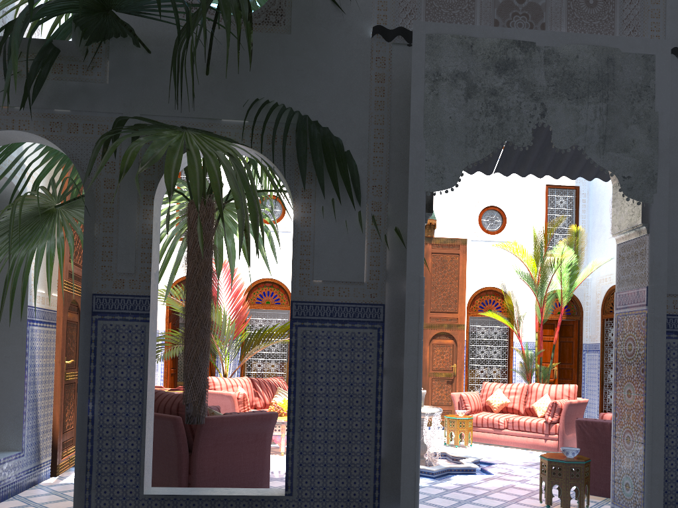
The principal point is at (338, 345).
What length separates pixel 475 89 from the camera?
268 centimetres

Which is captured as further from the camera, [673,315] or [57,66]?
[673,315]

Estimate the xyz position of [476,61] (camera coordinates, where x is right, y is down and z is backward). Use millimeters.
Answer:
(637, -1316, -2687)

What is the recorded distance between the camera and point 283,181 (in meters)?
2.85

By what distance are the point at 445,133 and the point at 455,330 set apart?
5.10 m

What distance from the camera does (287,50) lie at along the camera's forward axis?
9.52 feet

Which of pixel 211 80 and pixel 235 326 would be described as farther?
pixel 235 326

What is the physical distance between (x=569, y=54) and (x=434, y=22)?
66 centimetres

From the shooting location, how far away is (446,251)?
761 cm

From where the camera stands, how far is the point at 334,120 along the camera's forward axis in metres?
2.91

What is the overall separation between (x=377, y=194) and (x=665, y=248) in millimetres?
1398

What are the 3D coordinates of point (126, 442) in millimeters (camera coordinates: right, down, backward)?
(-1032, 469, -2811)

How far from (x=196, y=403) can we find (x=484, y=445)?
404 centimetres

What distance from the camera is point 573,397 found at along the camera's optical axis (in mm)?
6247

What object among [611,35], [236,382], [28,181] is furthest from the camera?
[236,382]

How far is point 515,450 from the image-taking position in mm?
6046

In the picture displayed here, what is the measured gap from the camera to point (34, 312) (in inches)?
150

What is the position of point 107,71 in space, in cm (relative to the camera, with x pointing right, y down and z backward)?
(-113, -134, -284)

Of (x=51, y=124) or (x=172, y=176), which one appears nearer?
(x=172, y=176)

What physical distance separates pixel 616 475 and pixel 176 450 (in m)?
2.43

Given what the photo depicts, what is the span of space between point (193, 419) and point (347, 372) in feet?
3.11

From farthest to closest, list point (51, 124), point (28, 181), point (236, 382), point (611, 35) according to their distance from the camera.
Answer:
1. point (236, 382)
2. point (28, 181)
3. point (611, 35)
4. point (51, 124)

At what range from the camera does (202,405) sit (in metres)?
3.23
